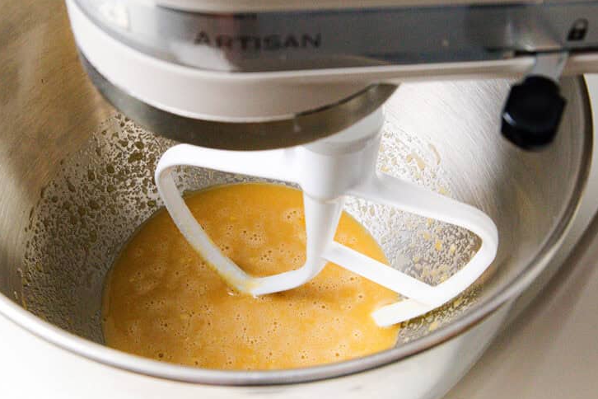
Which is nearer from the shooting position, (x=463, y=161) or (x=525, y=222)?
(x=525, y=222)

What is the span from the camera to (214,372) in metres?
0.32

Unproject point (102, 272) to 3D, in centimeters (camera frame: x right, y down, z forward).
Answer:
(-15, 6, 62)

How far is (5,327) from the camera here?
0.37 metres

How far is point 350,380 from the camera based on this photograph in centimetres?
33

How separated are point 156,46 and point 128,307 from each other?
0.38m

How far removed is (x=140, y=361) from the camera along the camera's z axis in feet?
1.05

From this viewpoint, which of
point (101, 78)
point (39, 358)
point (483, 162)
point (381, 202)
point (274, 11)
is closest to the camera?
point (274, 11)

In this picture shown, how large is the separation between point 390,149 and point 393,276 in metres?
0.14

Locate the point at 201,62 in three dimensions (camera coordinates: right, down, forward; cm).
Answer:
(-3, -5, 26)

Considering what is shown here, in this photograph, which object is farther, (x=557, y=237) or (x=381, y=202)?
(x=381, y=202)

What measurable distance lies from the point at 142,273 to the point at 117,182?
0.08 meters

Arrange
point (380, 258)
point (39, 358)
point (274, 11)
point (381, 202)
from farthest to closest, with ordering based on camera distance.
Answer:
point (380, 258) → point (381, 202) → point (39, 358) → point (274, 11)

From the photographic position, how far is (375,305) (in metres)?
0.61

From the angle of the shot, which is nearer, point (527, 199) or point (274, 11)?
point (274, 11)

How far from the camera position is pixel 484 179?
0.55 meters

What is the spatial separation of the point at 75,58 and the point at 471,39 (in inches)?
15.4

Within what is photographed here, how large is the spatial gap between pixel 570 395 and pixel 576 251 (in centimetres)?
9

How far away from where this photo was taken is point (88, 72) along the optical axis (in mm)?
319

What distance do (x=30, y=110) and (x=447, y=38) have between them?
380 mm

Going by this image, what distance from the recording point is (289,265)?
2.13 ft

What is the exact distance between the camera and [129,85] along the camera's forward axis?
0.94 ft

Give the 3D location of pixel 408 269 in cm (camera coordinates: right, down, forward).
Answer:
(9, 5, 62)
